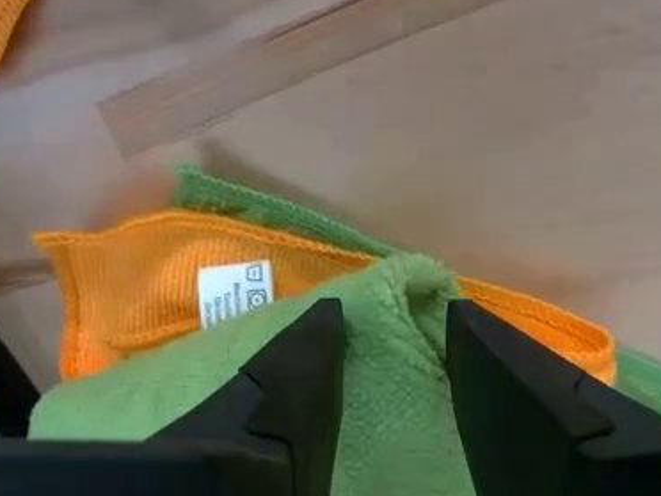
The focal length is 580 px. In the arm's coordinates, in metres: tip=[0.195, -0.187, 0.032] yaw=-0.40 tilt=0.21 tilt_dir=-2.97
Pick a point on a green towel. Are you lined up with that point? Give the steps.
Green towel: pixel (395, 370)
Going straight down, the gripper lands at: (401, 329)
Offset right in the picture ≈ 0.000 m
Offset up in the picture ≈ -0.004 m
Picture right, in the arm's axes = (cos(yaw), sin(yaw)) = (cos(-0.40), sin(-0.40)) = (0.921, -0.389)
Picture up, in the arm's axes = (-sin(yaw), cos(yaw)) = (0.389, 0.921)
Move = offset right · picture right + offset up · picture up = 0.000 · (0.921, -0.389) + (-0.004) · (0.389, 0.921) = (-0.002, -0.004) m
New position = tip + move = (0.195, -0.187) + (-0.002, -0.004) = (0.193, -0.191) m
Distance to move = √((-0.002)² + (-0.004)²) = 0.004 m
Lined up (within 0.02 m)? 0.004 < 0.02, so yes
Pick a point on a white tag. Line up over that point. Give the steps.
White tag: pixel (237, 290)
Going straight down, the gripper lands at: (401, 329)
Offset right in the picture ≈ -0.047 m
Offset up in the picture ≈ -0.018 m (measured parallel to the ground, though from here the point appears above the landing spot)
Picture right, in the arm's axes = (cos(yaw), sin(yaw)) = (cos(-0.40), sin(-0.40)) = (0.921, -0.389)
Picture up, in the arm's axes = (-sin(yaw), cos(yaw)) = (0.389, 0.921)
Move = offset right · picture right + offset up · picture up = -0.047 · (0.921, -0.389) + (-0.018) · (0.389, 0.921) = (-0.050, 0.002) m
New position = tip + move = (0.195, -0.187) + (-0.050, 0.002) = (0.145, -0.185) m
Distance to move = √((-0.050)² + 0.002²) = 0.050 m
Lined up before the move (within 0.02 m)? 0.050 ≥ 0.02, so no
